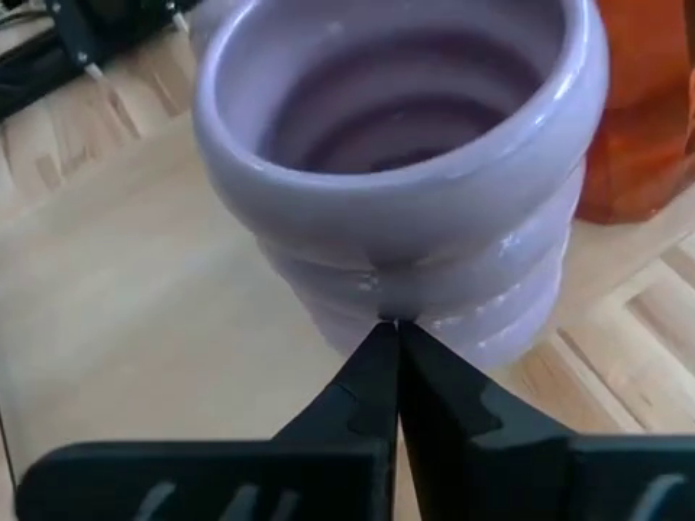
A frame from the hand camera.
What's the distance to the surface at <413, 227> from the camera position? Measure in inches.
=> It's roughly 3.3 inches from the lens.
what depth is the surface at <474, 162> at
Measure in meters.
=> The depth is 0.080 meters.
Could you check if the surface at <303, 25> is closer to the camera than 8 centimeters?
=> no
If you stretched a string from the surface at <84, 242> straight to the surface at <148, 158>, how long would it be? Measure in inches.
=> I get 2.1 inches.
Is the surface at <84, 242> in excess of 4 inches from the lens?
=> yes
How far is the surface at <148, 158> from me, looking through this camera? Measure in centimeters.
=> About 24.7 centimeters from the camera.
